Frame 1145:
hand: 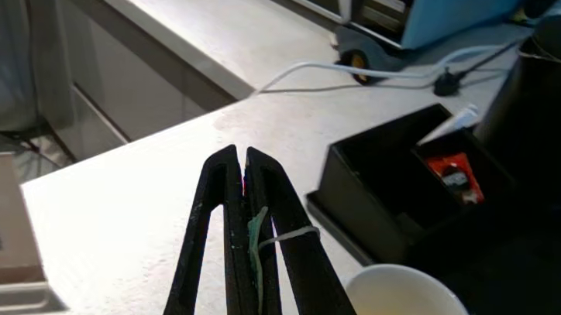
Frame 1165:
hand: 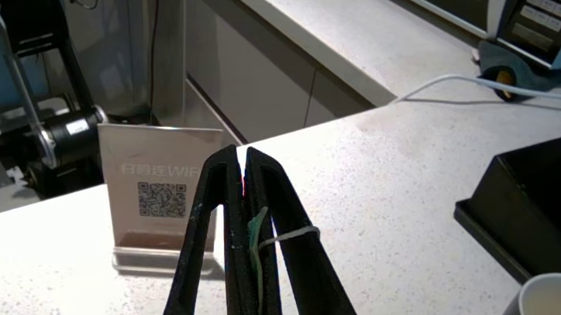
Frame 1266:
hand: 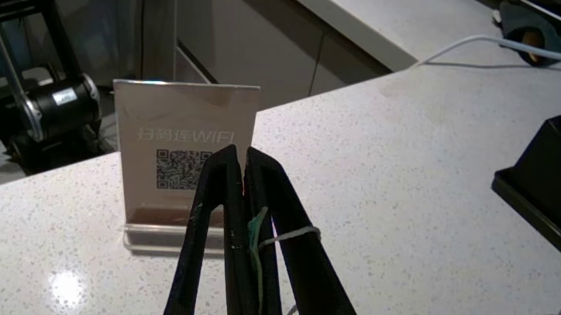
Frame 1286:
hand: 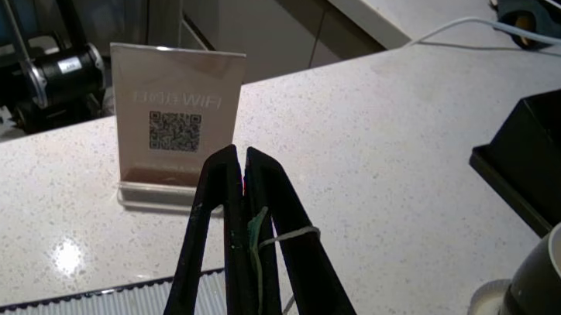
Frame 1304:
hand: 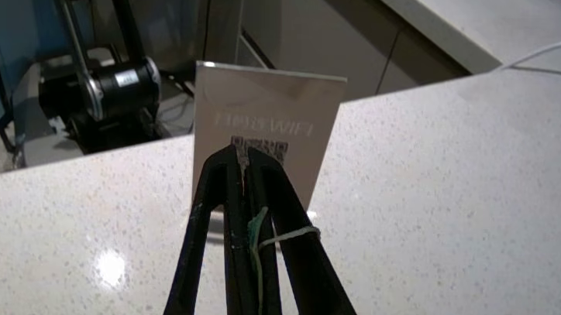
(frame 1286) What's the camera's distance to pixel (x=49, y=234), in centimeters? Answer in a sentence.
From the look of it, pixel (x=49, y=234) is 41.7 cm from the camera.
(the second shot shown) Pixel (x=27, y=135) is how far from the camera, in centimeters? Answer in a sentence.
The distance between the lens and pixel (x=27, y=135) is 151.6 cm.
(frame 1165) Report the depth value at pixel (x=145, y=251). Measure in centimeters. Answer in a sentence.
Pixel (x=145, y=251) sits 48.7 cm from the camera.
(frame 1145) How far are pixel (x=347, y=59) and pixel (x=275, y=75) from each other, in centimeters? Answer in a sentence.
Between pixel (x=347, y=59) and pixel (x=275, y=75), the distance is 11.3 cm.
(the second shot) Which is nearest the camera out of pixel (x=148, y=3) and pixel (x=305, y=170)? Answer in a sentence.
Of pixel (x=148, y=3) and pixel (x=305, y=170), nearest the camera position is pixel (x=305, y=170).
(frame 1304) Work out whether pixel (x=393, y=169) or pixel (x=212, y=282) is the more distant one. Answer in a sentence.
From the camera's viewpoint, the farther of pixel (x=393, y=169) and pixel (x=212, y=282) is pixel (x=393, y=169).
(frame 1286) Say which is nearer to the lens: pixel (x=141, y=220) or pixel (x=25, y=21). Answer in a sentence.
Comparing pixel (x=141, y=220) with pixel (x=25, y=21), the nearer to the camera is pixel (x=141, y=220).
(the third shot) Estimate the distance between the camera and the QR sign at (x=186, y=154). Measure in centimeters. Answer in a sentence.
The scene depth at the QR sign at (x=186, y=154) is 38.7 cm.
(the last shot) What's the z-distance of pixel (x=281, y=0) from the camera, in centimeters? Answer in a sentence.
Pixel (x=281, y=0) is at a depth of 124.1 cm.
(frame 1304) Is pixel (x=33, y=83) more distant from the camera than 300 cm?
no
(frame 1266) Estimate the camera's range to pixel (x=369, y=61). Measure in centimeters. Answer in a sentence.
The scene depth at pixel (x=369, y=61) is 83.6 cm.
